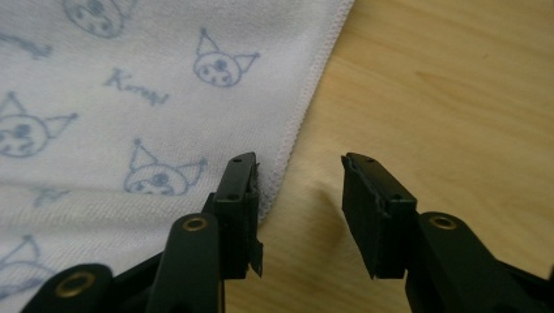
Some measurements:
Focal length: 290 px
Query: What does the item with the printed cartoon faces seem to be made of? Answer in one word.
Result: Fabric
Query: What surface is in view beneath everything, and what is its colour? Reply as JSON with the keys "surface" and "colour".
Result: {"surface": "wood-grain tabletop", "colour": "light brown"}
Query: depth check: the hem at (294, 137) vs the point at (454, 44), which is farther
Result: The point at (454, 44).
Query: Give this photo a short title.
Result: Gripper at a Towel's Edge
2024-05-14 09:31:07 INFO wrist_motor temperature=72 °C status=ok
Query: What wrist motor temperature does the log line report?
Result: The log line reports a wrist motor temperature of 72 °C.
